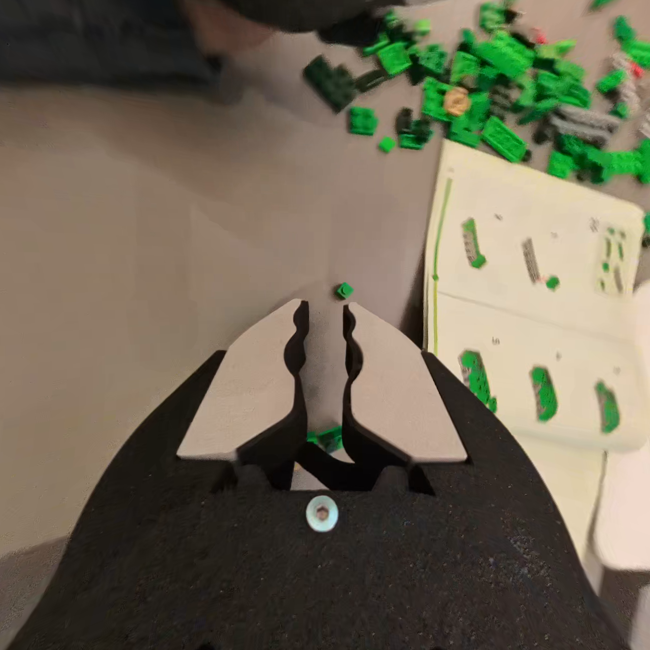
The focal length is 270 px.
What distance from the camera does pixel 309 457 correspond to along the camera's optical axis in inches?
6.66

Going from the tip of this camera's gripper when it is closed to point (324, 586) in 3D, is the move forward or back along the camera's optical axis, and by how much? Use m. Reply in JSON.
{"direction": "back", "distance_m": 0.102}

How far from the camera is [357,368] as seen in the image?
0.090 meters

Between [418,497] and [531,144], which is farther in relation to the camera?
[531,144]

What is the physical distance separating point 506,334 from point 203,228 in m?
0.204

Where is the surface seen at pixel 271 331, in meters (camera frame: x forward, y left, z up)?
(0.103, 0.020, -0.003)

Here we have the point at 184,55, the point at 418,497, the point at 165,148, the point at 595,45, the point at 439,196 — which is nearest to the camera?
the point at 418,497

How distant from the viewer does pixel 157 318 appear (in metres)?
0.158

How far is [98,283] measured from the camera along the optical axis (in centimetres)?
15.2

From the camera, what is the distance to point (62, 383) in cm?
14.9

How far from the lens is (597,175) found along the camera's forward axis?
0.684 ft

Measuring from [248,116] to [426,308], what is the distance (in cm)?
16.2

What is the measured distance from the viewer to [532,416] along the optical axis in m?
0.172

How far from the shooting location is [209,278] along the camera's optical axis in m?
0.163

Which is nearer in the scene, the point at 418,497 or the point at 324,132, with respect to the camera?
the point at 418,497

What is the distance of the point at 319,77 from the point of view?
169 mm

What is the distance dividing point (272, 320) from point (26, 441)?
0.156 m

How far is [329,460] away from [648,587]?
0.979 feet

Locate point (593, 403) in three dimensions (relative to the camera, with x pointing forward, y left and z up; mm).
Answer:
(181, -178, -52)

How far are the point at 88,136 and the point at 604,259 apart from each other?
35.8 centimetres

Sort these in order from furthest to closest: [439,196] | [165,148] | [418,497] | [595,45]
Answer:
[595,45] > [439,196] > [165,148] > [418,497]

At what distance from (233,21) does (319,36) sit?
0.039 m

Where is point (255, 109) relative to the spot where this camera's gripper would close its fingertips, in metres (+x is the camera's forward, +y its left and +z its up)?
(0.025, 0.043, 0.123)

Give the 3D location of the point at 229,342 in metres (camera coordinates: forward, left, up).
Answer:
(0.165, 0.058, -0.011)

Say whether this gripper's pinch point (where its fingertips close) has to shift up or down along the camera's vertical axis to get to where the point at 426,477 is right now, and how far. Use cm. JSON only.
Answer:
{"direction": "down", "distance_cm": 4.3}

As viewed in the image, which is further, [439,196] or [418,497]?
[439,196]

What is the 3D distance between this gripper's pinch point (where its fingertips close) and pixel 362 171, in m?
0.102
